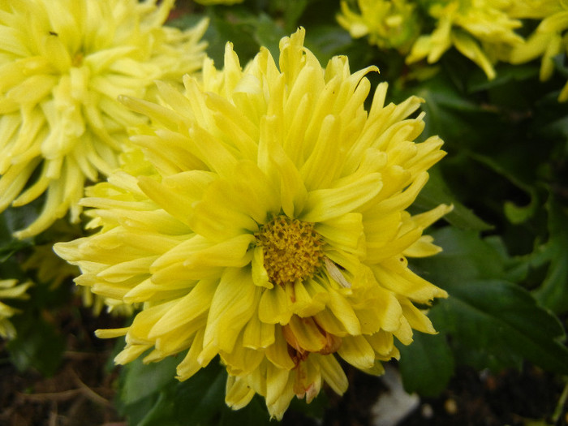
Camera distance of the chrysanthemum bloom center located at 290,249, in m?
0.164
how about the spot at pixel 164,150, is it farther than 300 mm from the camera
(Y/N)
N.
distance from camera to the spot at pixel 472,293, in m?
0.225
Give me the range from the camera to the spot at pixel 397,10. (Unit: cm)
23.3
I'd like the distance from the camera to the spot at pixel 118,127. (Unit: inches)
8.2
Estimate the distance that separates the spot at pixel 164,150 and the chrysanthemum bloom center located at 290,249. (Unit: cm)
3.9
